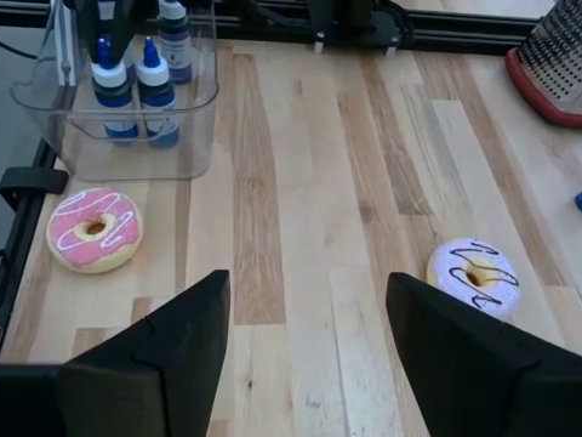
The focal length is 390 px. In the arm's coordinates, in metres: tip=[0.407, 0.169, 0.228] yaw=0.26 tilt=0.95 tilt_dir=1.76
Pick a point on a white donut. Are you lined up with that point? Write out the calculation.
White donut: at (471, 272)
Spot straight below the gripper: (258, 413)
Offset right in the image ≈ 0.194 m
Offset up in the image ≈ 0.118 m
Image right, in the arm's axes = (cos(yaw), sin(yaw)) = (cos(0.26), sin(0.26)) = (0.966, 0.257)
Image up, in the arm's axes = (-sin(yaw), cos(yaw)) = (-0.257, 0.966)
Move = offset right * image right + offset up * image up = 0.194 * (0.966, 0.257) + 0.118 * (-0.257, 0.966) = (0.157, 0.164) m
New position = tip + move = (0.407, 0.169) + (0.157, 0.164) = (0.564, 0.333) m
Length of the move = sqrt(0.157^2 + 0.164^2) = 0.227 m
Lined up (within 0.02 m)? 0.227 >= 0.02, so no
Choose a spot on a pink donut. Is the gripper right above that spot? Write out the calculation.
Pink donut: at (96, 223)
Spot straight below the gripper: (258, 413)
Offset right in the image ≈ -0.157 m
Offset up in the image ≈ 0.154 m
Image right, in the arm's axes = (cos(yaw), sin(yaw)) = (cos(0.26), sin(0.26)) = (0.966, 0.257)
Image up, in the arm's axes = (-sin(yaw), cos(yaw)) = (-0.257, 0.966)
Move = offset right * image right + offset up * image up = -0.157 * (0.966, 0.257) + 0.154 * (-0.257, 0.966) = (-0.191, 0.108) m
New position = tip + move = (0.407, 0.169) + (-0.191, 0.108) = (0.216, 0.277) m
Length of the move = sqrt((-0.191)^2 + 0.108^2) = 0.219 m
Lined up (within 0.02 m)? 0.219 >= 0.02, so no
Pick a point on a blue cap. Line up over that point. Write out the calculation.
Blue cap: at (149, 49)
Spot straight below the gripper: (258, 413)
Offset right in the image ≈ -0.111 m
Offset up in the image ≈ 0.273 m
Image right, in the arm's axes = (cos(yaw), sin(yaw)) = (cos(0.26), sin(0.26)) = (0.966, 0.257)
Image up, in the arm's axes = (-sin(yaw), cos(yaw)) = (-0.257, 0.966)
Move = offset right * image right + offset up * image up = -0.111 * (0.966, 0.257) + 0.273 * (-0.257, 0.966) = (-0.177, 0.235) m
New position = tip + move = (0.407, 0.169) + (-0.177, 0.235) = (0.230, 0.404) m
Length of the move = sqrt((-0.177)^2 + 0.235^2) = 0.294 m
Lined up to begin with (within 0.02 m)? 0.294 >= 0.02, so no
